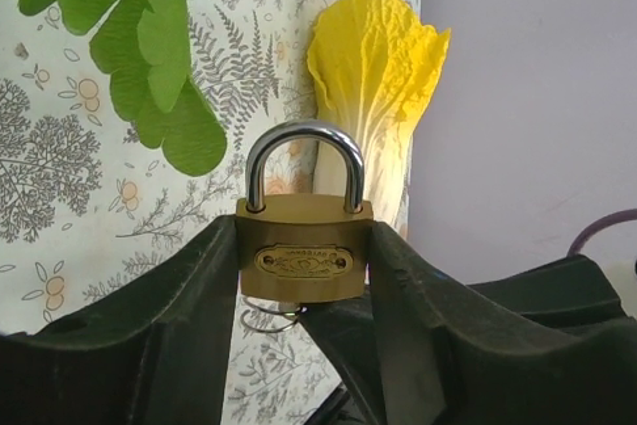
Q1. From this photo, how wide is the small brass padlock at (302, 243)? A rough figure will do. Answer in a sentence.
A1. From the image, the width of the small brass padlock at (302, 243) is estimated at 4 cm.

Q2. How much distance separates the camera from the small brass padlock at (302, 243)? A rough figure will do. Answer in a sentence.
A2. The depth of the small brass padlock at (302, 243) is 13 cm.

